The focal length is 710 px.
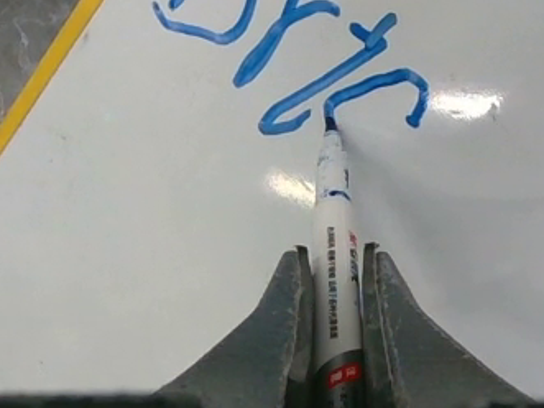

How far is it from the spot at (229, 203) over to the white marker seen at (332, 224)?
Approx. 0.070 m.
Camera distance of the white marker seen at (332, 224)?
Approx. 0.152 m.
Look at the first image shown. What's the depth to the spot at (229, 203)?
Approx. 0.217 m.
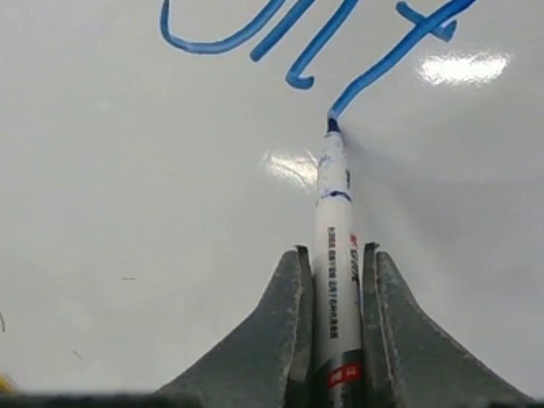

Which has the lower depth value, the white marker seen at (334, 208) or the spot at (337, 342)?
The spot at (337, 342).
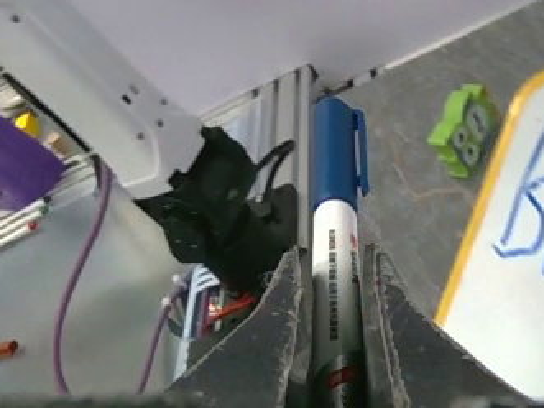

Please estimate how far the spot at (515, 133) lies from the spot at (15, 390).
Approx. 0.590 m.
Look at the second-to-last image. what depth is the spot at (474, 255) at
Approx. 0.187 m.
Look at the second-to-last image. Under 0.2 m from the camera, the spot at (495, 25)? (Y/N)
Y.
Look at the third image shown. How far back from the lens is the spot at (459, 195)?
Approx. 0.575 m.
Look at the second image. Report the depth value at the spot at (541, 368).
Approx. 0.189 m.
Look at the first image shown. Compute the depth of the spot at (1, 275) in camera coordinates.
Approx. 0.276 m.
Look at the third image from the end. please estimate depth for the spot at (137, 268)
Approx. 0.243 m.
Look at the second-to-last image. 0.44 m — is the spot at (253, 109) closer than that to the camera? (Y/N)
Y.
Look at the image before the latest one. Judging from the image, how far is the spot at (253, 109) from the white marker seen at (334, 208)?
Approx. 0.059 m.
